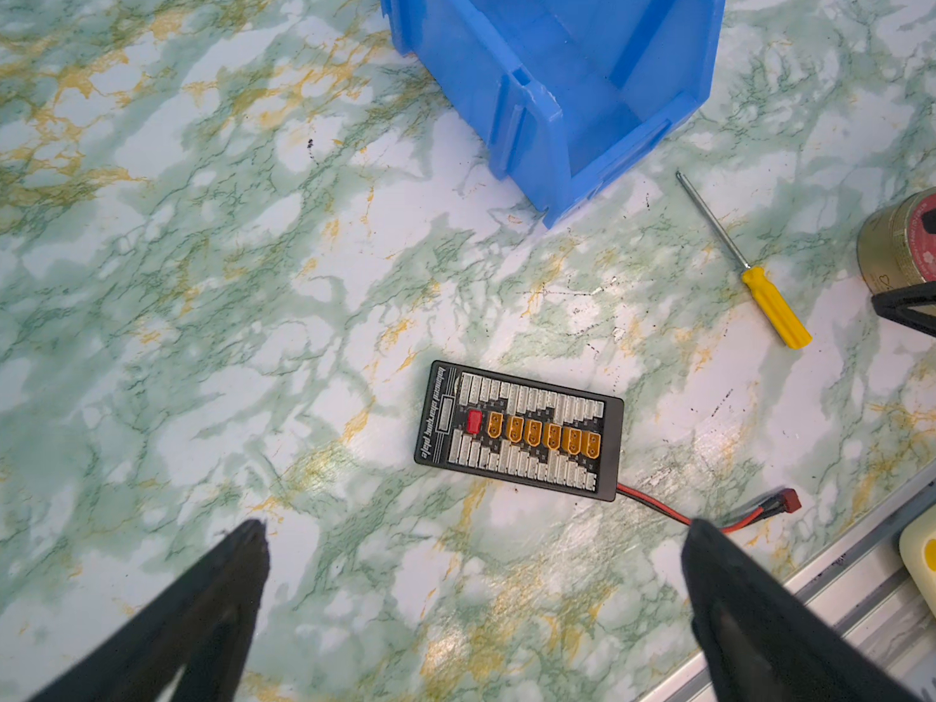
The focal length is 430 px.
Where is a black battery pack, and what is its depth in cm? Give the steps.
Position in the image: (511, 428)
Edge pixels: (422, 410), (619, 449)
Span in pixels = √((619 - 422)² + (449 - 410)²) = 201 px
Physical span ≈ 14.2 cm
Depth = focal length × physical span / span in pixels = 430 × 14.2 / 201 = 30.4 cm
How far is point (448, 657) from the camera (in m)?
0.290
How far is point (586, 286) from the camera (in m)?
0.348
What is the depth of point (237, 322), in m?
0.322
